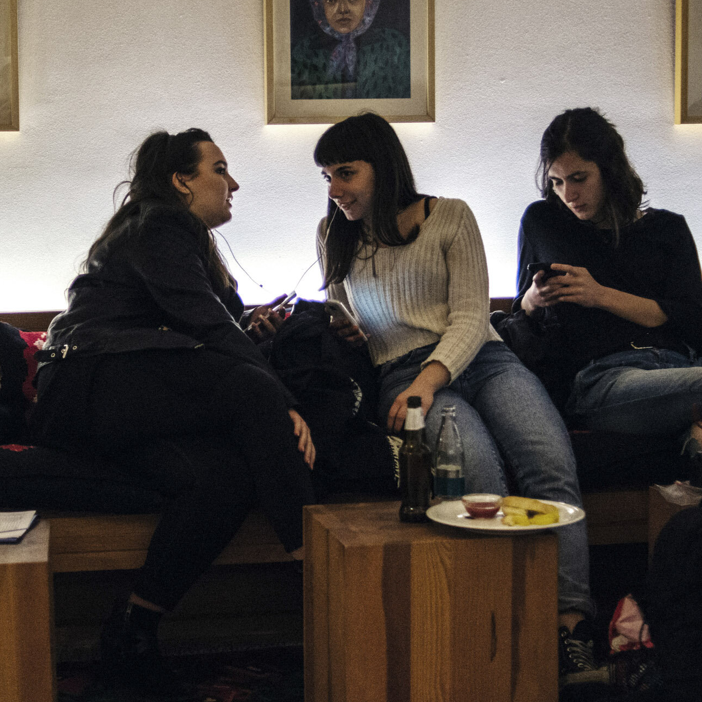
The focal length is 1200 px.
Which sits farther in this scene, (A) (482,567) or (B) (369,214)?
(B) (369,214)

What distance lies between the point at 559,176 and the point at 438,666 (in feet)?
4.83

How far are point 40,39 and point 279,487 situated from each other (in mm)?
1594

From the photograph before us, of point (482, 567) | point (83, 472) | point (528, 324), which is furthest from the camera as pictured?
point (528, 324)

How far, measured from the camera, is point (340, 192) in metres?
2.84

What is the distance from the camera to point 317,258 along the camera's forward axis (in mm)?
3208

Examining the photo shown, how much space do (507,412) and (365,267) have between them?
518 millimetres

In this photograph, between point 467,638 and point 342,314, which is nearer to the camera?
point 467,638

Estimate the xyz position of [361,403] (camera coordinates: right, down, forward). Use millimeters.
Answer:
(25, 120, 2753)

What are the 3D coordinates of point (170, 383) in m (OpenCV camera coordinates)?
(-0.38, 0.07, 2.52)

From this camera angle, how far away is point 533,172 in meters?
3.54

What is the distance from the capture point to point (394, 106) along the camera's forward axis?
3.43 metres

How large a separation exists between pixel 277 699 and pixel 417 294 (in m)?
0.98

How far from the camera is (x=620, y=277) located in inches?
119

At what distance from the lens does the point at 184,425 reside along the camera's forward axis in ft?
8.24

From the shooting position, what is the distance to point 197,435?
2.54 m

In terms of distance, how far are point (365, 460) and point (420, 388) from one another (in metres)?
0.20

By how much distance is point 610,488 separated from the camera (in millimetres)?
2719

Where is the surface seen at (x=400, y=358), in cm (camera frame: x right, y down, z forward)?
(12, 2, 283)

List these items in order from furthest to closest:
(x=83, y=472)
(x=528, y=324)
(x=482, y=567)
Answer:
(x=528, y=324)
(x=83, y=472)
(x=482, y=567)

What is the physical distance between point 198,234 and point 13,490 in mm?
691

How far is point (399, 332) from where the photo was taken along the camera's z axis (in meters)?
2.85

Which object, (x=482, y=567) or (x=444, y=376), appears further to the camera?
(x=444, y=376)
